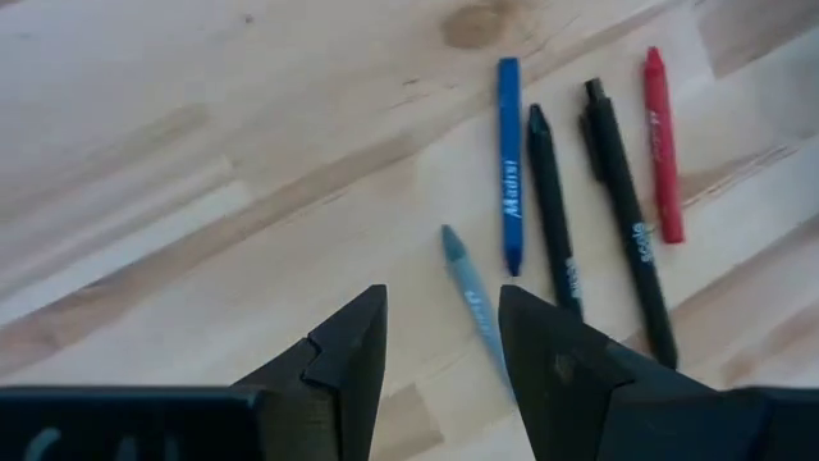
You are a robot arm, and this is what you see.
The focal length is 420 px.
If the arm reached for the image centre instead of the red crayon located at (662, 145), which way would it need to shift to reach the red crayon located at (662, 145), left or right?
right

Suppose a calibration error shifted a marker from the red crayon located at (662, 145) to the grey-blue crayon located at (471, 293). In which direction is the shift, right or left?
left

In top-left-origin pixel coordinates, is the y of the grey-blue crayon located at (471, 293) minus the y of the blue crayon located at (509, 163) positive or negative?
positive

